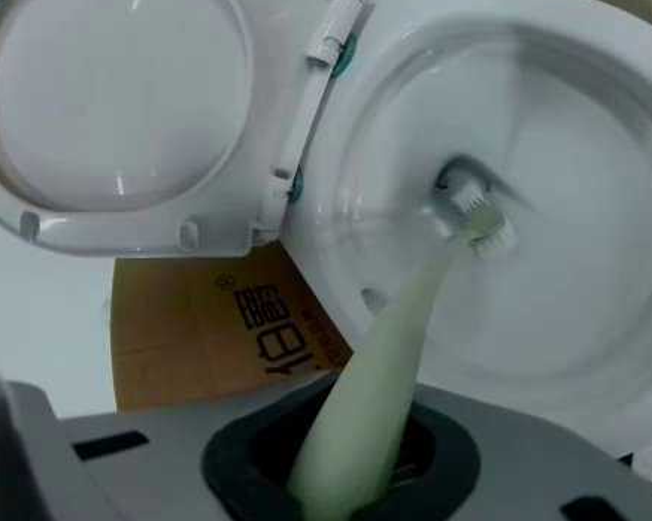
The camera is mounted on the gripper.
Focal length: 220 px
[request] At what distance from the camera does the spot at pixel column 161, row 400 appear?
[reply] 21.5 centimetres
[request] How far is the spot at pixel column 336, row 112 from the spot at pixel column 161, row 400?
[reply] 38.5 centimetres
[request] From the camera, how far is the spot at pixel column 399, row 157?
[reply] 27.4 centimetres
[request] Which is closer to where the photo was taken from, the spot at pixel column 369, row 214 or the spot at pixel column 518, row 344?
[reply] the spot at pixel column 518, row 344
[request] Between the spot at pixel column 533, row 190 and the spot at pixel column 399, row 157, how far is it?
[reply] 17.5 centimetres
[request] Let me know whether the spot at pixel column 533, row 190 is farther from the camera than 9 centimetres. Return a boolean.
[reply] true
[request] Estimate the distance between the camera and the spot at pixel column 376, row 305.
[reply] 25.4 centimetres
